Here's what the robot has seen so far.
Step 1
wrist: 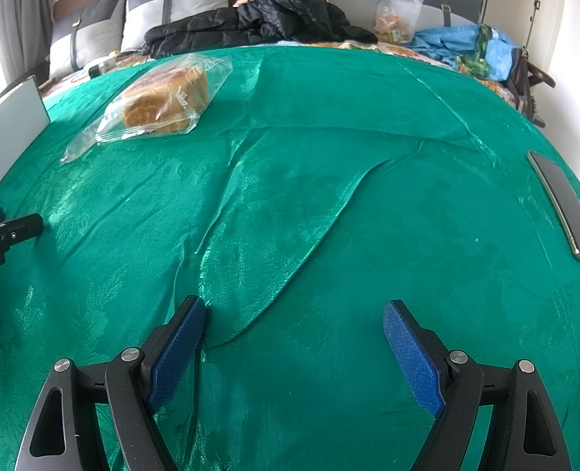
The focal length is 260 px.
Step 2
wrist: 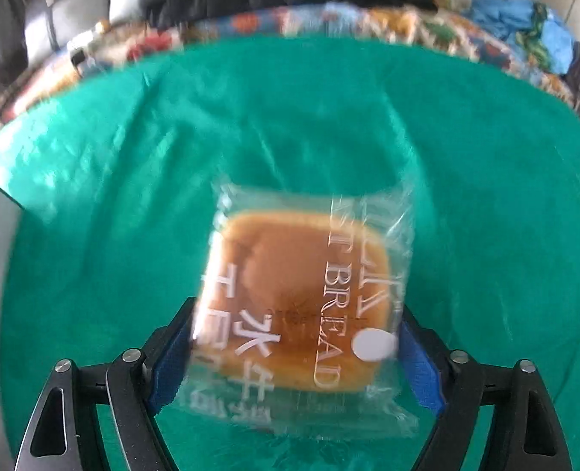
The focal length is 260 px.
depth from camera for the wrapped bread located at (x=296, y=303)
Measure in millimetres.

88 mm.

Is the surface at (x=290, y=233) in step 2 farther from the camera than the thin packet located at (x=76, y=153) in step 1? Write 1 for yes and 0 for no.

0

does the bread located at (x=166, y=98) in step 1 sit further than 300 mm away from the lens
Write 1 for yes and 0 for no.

0

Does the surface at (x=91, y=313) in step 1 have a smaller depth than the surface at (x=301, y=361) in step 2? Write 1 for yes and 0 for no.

0

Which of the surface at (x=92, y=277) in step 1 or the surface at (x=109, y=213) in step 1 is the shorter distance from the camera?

The surface at (x=92, y=277) in step 1.

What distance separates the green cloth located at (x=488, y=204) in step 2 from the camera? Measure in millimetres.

142 mm.

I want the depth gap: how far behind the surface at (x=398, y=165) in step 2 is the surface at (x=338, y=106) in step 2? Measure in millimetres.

25 mm.

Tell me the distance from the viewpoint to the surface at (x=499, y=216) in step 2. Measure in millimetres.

138 mm.

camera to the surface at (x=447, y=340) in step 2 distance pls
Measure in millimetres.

112 mm.

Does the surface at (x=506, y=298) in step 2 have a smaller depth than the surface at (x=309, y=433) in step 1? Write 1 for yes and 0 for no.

0

